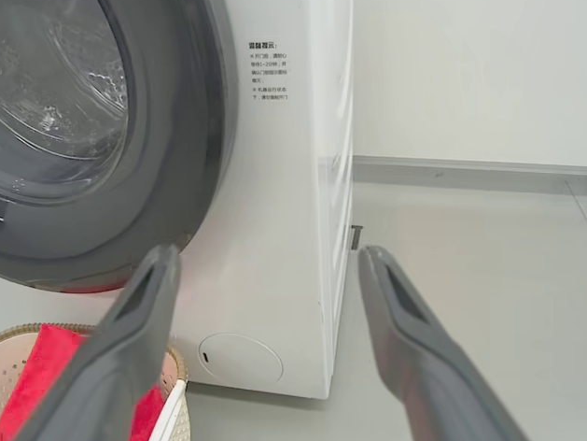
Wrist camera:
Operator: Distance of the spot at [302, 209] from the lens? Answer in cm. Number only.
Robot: 42.2
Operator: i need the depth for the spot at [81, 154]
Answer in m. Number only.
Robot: 0.456
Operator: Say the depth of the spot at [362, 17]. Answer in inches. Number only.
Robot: 34.3
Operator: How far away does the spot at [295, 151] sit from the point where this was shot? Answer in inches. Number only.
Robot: 15.4
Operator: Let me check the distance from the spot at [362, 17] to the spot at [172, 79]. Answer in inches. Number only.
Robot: 25.2
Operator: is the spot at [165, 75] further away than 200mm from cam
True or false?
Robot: True
